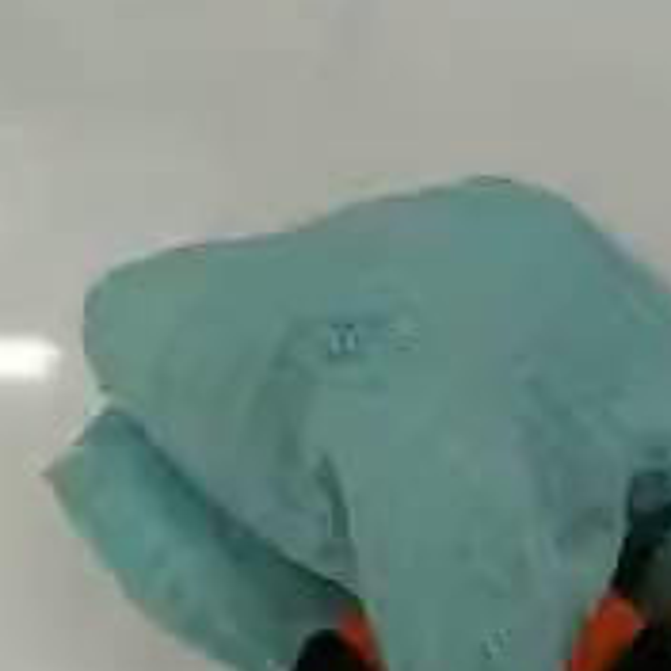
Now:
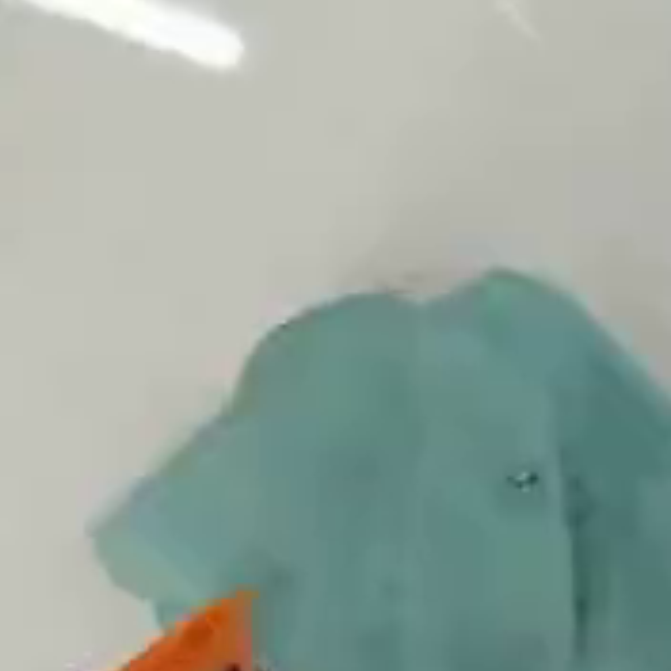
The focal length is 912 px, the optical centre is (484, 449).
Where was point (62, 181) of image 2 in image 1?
out of view
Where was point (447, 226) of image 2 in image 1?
out of view
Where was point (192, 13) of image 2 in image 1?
out of view
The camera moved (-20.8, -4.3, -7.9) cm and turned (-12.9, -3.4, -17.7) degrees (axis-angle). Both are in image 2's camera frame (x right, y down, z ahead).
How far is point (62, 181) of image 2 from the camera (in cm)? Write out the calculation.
Match in image 1: out of view, so can't triangulate
Depth by eye ≈ 29.8 cm
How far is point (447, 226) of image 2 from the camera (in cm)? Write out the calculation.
Match in image 1: out of view, so can't triangulate
Depth by eye ≈ 29.9 cm
